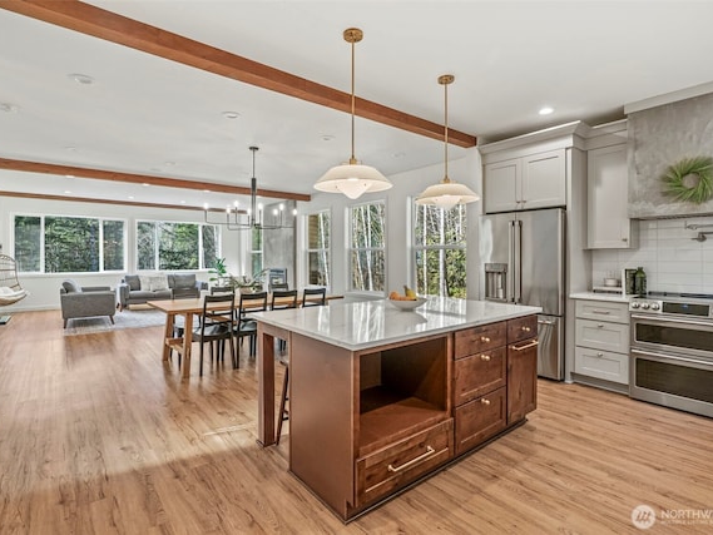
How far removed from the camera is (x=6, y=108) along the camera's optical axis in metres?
3.59

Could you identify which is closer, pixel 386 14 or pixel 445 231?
pixel 386 14

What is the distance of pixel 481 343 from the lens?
254 cm

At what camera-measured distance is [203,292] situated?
5.90 meters

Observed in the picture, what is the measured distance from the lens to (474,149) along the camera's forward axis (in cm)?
470

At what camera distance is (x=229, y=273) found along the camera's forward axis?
11787 millimetres

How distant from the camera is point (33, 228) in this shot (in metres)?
9.14

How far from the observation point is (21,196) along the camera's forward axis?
830cm

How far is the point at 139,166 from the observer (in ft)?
19.4

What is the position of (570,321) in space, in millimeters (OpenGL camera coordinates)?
(2162, -545, -4031)

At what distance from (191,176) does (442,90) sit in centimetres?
486

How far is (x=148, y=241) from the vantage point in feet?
34.8

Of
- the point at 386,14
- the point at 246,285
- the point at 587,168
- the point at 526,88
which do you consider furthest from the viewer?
the point at 246,285

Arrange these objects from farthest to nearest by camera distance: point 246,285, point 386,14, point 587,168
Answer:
point 246,285, point 587,168, point 386,14

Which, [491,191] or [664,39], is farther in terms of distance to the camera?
[491,191]

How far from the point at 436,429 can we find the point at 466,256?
119 inches

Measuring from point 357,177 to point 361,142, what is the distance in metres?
2.67

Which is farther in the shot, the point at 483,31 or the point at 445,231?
the point at 445,231

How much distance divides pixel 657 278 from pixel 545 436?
215 cm

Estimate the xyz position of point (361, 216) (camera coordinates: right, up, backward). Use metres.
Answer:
(0.08, 0.95, -7.23)

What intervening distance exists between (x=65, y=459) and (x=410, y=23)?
11.4 feet

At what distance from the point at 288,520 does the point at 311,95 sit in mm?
2892

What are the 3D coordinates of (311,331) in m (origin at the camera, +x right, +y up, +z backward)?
(-0.24, -0.34, -2.06)
